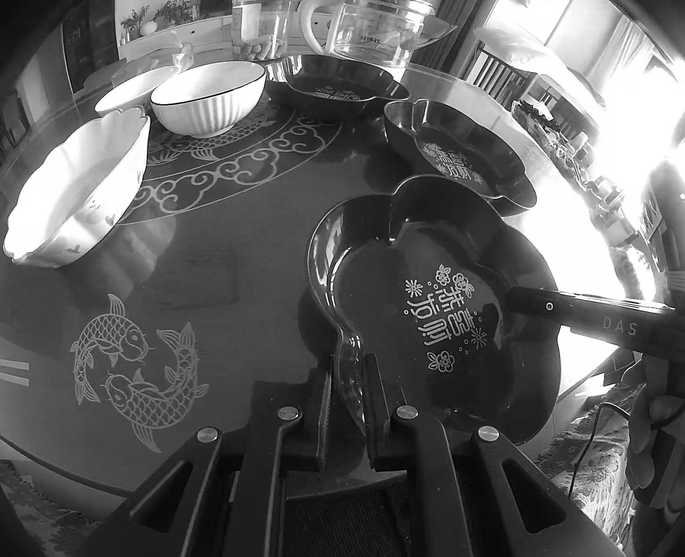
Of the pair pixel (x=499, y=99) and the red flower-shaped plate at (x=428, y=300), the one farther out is pixel (x=499, y=99).
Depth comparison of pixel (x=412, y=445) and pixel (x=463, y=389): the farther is pixel (x=463, y=389).
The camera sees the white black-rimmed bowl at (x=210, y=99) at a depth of 14 centimetres.
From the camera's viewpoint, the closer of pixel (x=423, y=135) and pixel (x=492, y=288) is pixel (x=492, y=288).
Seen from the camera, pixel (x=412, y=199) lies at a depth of 17 centimetres.
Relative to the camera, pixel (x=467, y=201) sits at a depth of 17 centimetres.
